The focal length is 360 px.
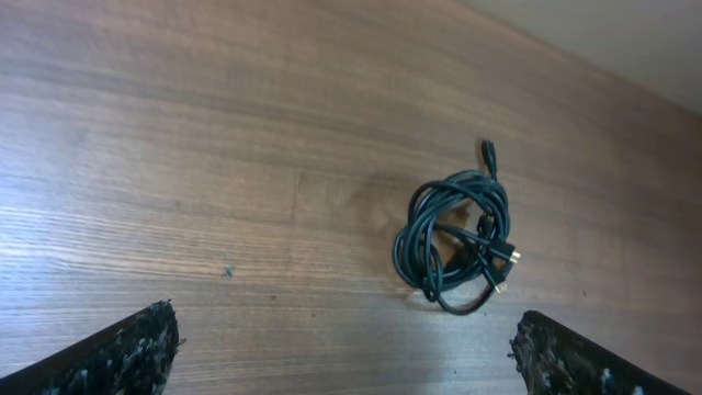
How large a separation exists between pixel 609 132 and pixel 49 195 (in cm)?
70.3

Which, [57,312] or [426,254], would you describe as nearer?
[57,312]

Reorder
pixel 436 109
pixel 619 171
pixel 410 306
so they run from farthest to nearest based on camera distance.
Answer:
pixel 619 171 → pixel 436 109 → pixel 410 306

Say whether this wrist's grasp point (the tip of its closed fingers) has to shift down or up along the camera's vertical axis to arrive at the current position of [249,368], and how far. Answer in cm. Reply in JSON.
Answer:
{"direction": "down", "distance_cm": 9.5}

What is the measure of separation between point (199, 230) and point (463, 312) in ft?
0.86

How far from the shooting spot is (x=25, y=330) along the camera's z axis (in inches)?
8.68

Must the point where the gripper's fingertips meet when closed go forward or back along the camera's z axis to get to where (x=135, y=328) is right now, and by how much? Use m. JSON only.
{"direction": "back", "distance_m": 0.018}

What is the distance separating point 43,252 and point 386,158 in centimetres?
28.6

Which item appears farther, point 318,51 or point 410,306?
point 318,51

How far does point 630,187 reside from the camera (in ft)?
1.80

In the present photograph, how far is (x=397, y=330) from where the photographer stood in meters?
0.33

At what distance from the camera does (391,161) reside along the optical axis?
0.37 meters

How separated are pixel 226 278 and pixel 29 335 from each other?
12.1 centimetres

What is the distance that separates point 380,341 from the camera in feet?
1.04

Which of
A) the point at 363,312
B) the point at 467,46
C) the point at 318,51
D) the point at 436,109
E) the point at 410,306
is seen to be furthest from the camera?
the point at 467,46

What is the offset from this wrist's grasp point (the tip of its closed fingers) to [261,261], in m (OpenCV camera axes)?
(-0.073, 0.018, 0.196)

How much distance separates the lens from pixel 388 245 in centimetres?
34.5

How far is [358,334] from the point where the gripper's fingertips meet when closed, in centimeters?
23.2

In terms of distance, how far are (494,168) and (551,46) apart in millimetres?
272

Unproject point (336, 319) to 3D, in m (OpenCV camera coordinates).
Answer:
(-0.013, 0.104, 0.305)

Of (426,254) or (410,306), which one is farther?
(410,306)

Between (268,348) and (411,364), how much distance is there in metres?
0.14

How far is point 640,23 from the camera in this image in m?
0.50

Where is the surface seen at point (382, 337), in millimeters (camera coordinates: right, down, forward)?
(28, 125, 320)

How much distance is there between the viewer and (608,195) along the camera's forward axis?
1.706 ft

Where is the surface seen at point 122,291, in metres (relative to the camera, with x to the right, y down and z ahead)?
(-0.160, 0.065, 0.246)

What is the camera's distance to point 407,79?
1.329 feet
